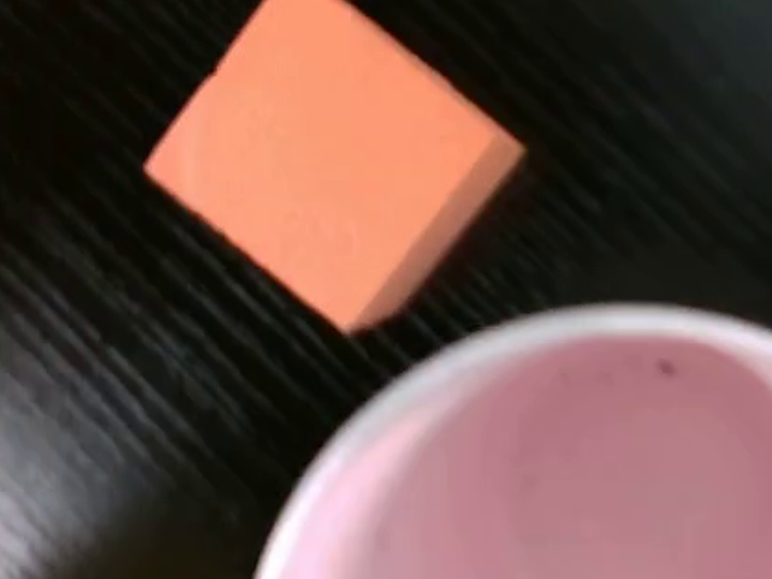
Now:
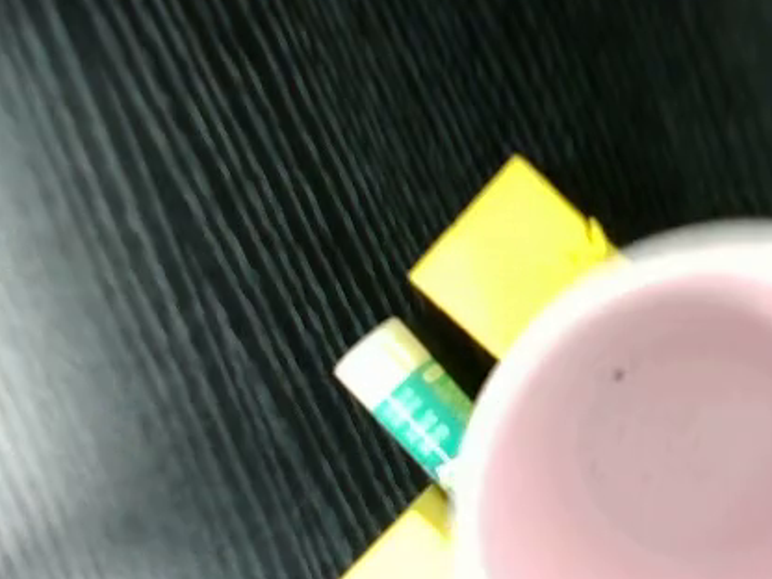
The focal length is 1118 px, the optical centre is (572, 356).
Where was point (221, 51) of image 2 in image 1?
out of view
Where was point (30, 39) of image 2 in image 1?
out of view
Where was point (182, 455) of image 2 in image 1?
out of view
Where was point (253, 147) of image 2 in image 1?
out of view
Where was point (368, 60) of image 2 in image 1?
out of view
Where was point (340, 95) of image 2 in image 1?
out of view
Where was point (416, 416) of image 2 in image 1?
out of view
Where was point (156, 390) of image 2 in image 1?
out of view
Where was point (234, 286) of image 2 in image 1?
out of view
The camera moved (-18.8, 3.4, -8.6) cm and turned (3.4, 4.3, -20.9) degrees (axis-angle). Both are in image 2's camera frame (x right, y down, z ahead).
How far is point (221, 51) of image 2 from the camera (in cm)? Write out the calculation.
In image 1: out of view, so can't triangulate
Depth by eye: about 28.5 cm
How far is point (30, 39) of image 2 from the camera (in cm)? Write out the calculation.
In image 1: out of view, so can't triangulate
Depth by eye: about 28.5 cm
